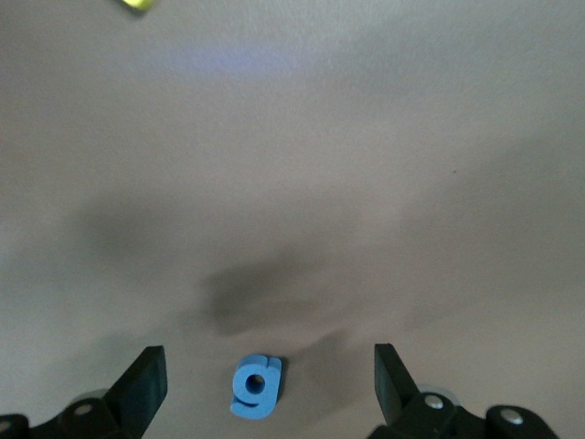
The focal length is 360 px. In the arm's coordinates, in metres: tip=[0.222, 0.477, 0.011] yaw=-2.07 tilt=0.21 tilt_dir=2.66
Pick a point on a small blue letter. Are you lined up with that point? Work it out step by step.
Small blue letter: pixel (257, 379)
Spot straight below the gripper: (272, 330)
Error right in the picture ≈ -0.008 m
Error up in the picture ≈ -0.027 m
Picture right, in the arm's axes = (cos(yaw), sin(yaw)) = (cos(-2.07), sin(-2.07)) = (-0.479, -0.878)
Picture up, in the arm's axes = (-sin(yaw), cos(yaw)) = (0.878, -0.479)
Move = error right × picture right + error up × picture up = -0.008 × (-0.479, -0.878) + (-0.027) × (0.878, -0.479) = (-0.020, 0.020) m
Target = tip + move = (0.222, 0.477) + (-0.020, 0.020) = (0.202, 0.497) m
Length of the move = √((-0.020)² + 0.020²) = 0.028 m
Lined up (within 0.02 m)? 0.028 ≥ 0.02, so no
